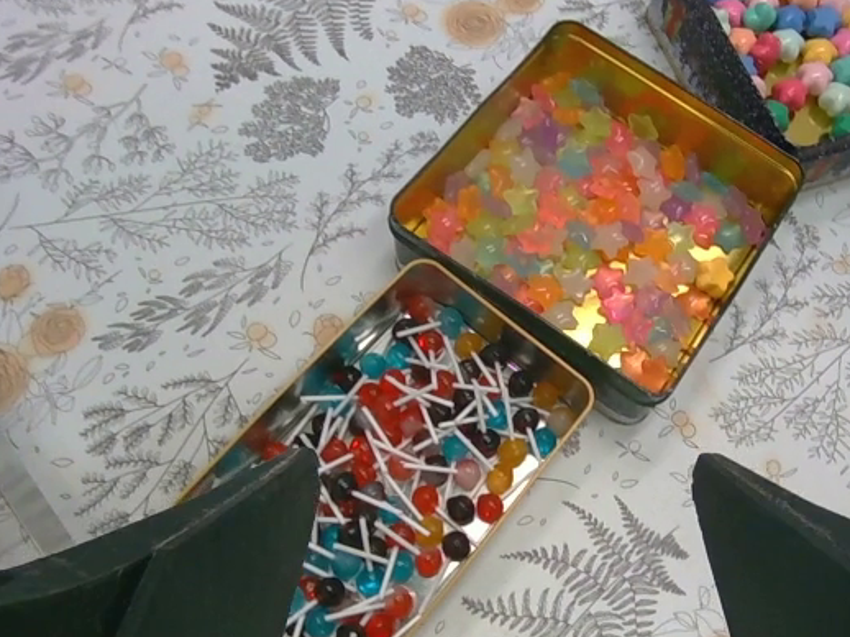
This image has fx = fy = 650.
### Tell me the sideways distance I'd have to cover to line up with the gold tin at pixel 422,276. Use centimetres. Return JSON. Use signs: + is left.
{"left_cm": 4.5}

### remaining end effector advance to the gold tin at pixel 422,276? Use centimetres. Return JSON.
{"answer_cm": 17.3}

